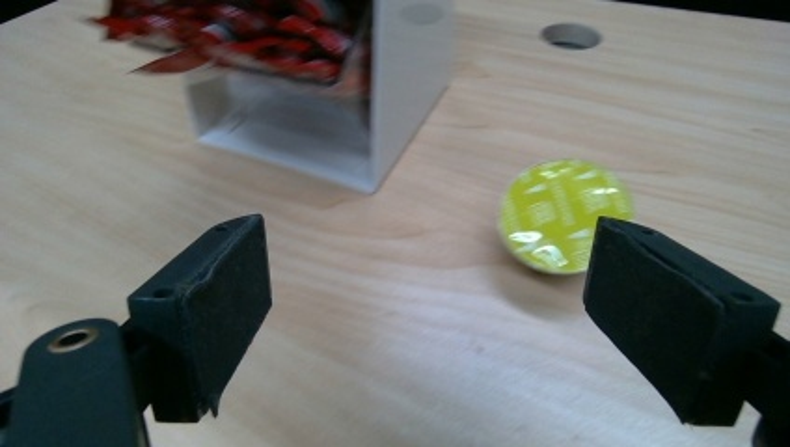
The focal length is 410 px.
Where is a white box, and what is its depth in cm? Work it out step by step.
Location: (338, 138)
Opposite edges: (236, 150), (451, 65)
Apparent span = √((451 - 236)² + (150 - 65)²) = 231 px
Actual span ≈ 15.9 cm
Distance from the camera = focal length · actual span / apparent span = 410 · 15.9 / 231 = 28.2 cm
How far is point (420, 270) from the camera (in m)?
0.201
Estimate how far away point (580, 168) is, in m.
0.196
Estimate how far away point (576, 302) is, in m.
0.185
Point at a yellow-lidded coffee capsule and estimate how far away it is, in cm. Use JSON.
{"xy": [567, 190], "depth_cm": 19.1}
